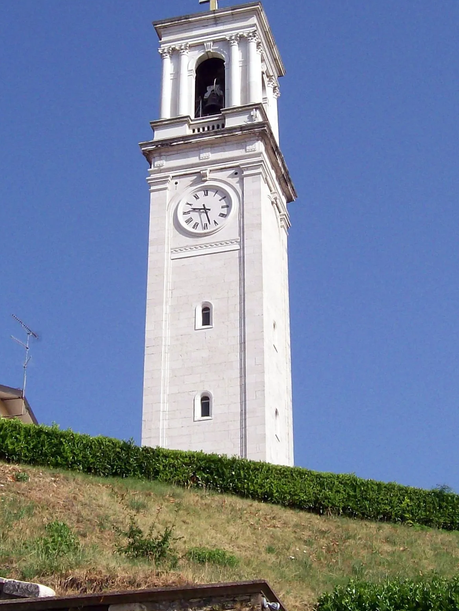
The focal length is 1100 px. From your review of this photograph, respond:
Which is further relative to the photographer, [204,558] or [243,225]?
[243,225]

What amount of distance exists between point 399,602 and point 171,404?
25.0 meters

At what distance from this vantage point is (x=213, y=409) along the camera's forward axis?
141 feet

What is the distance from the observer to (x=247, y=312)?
147 feet

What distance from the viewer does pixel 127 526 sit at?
2804cm

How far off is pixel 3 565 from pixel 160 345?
2624 cm

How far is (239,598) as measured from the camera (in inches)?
618

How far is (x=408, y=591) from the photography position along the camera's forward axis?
19.5m

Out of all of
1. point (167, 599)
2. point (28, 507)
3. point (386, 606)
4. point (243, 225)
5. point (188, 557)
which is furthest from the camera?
point (243, 225)

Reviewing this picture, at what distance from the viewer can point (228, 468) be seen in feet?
118

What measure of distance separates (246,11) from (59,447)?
27229mm

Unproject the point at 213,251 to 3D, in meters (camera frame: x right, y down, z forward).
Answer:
(-0.67, -2.32, 47.01)

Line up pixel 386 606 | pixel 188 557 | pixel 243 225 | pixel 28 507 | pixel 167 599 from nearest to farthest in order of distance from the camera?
pixel 167 599 → pixel 386 606 → pixel 188 557 → pixel 28 507 → pixel 243 225

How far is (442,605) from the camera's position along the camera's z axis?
62.4ft

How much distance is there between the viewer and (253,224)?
46.9m

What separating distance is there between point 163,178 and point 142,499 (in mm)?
20726

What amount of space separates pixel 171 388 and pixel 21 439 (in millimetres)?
10937

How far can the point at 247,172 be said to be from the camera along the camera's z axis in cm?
4826

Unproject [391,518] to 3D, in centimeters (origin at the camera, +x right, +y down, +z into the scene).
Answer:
(543, 711, 3670)

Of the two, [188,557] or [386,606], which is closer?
[386,606]

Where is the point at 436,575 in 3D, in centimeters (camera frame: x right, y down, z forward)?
(445, 581, 2365)

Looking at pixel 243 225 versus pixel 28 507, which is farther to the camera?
pixel 243 225

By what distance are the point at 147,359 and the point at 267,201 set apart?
30.6ft
